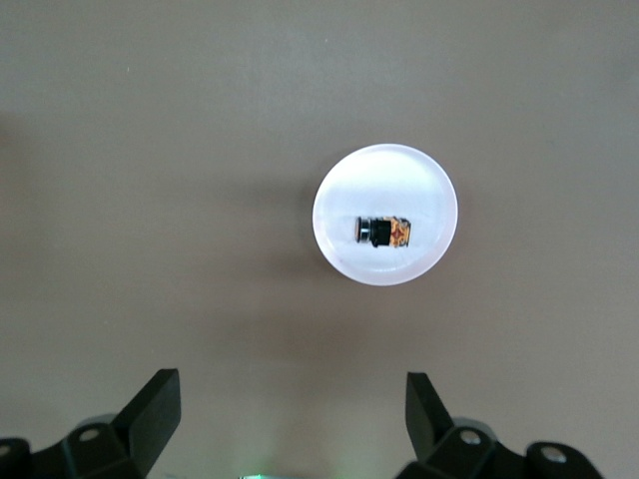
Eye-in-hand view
[INFO] distance from camera to the surface at 45,88: 47.3 centimeters
[INFO] 3D distance between the surface at 503,367 and the surface at 611,42: 44.8 centimeters
[INFO] shallower of the surface at 229,139 and the surface at 503,367: the surface at 229,139
